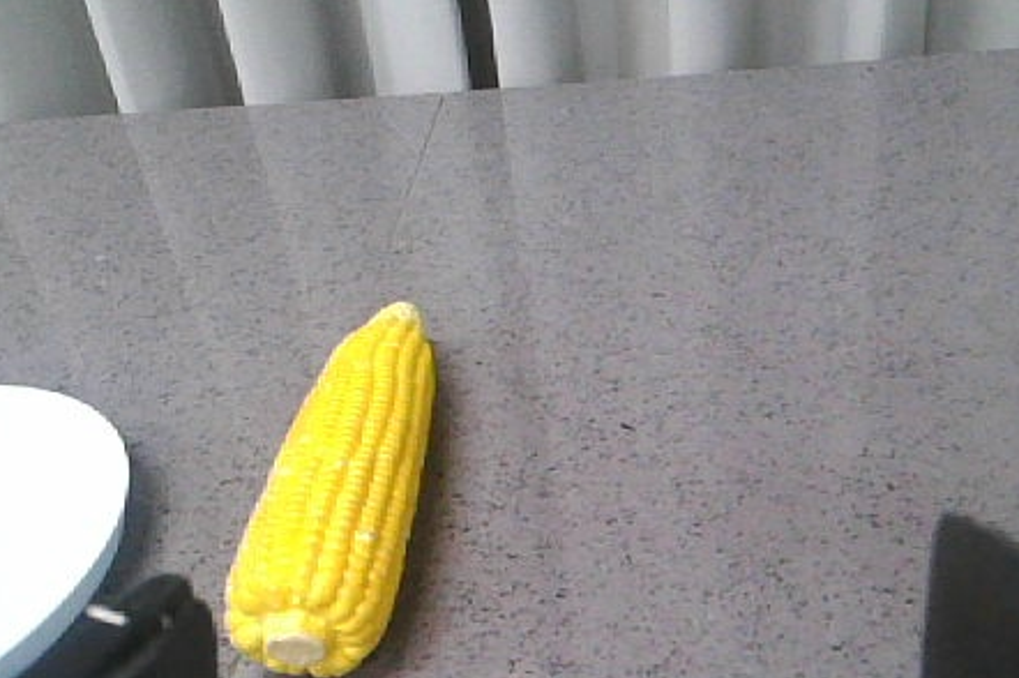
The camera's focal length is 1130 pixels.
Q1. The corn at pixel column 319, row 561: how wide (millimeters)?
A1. Roughly 48 millimeters

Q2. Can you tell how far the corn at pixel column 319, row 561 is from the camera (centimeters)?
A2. Roughly 33.6 centimeters

